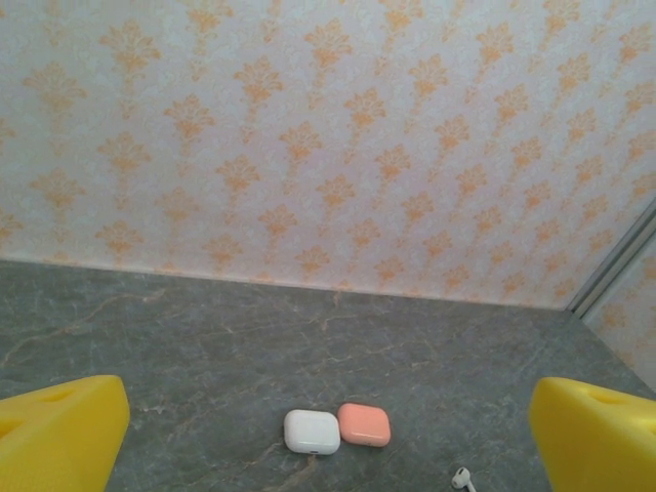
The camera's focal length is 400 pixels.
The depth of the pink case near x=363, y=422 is 443 mm.
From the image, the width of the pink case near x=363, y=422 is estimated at 58 mm.
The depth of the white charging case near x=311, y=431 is 416 mm.
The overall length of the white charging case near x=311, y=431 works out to 58 mm.
